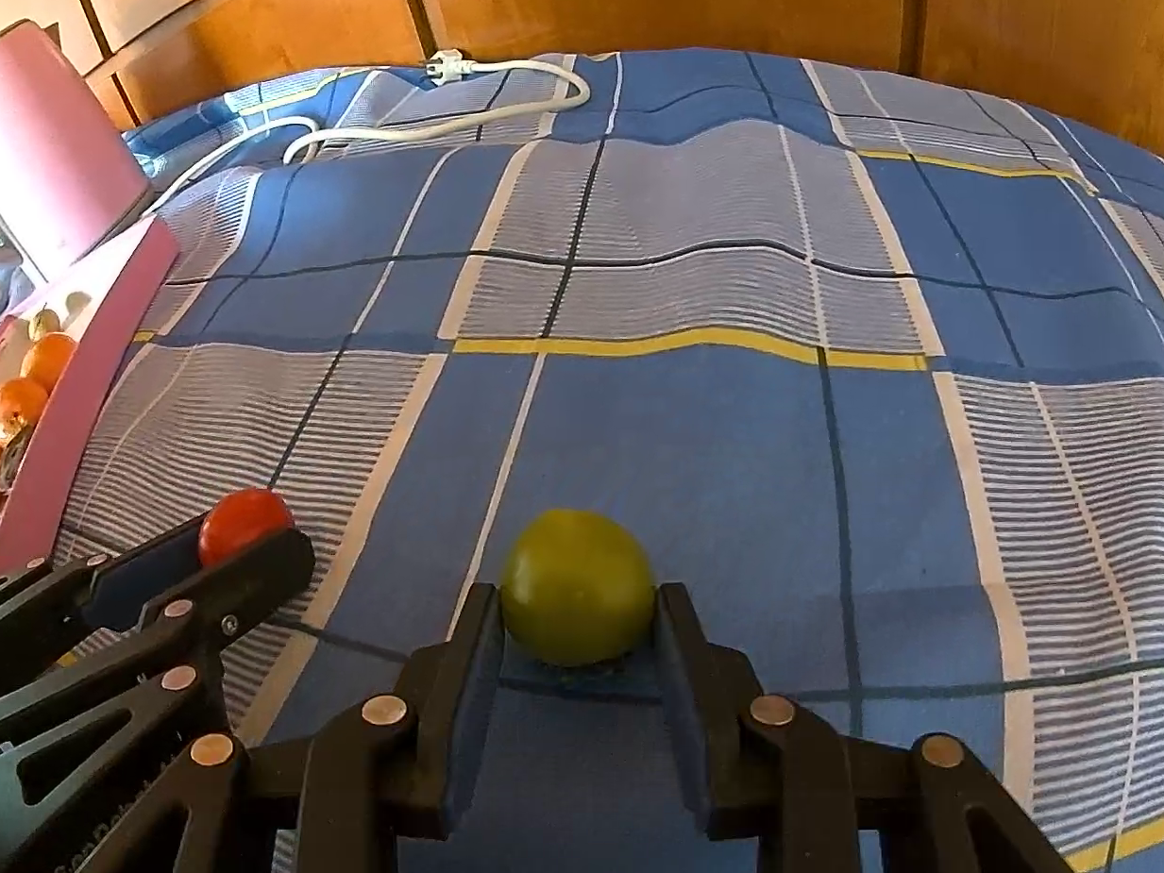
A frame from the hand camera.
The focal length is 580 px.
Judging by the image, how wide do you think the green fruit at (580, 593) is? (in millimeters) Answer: 30 millimeters
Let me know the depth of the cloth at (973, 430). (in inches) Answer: 5.6 inches
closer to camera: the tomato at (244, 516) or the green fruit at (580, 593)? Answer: The green fruit
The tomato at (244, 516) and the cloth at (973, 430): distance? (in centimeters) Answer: 20.6 centimeters
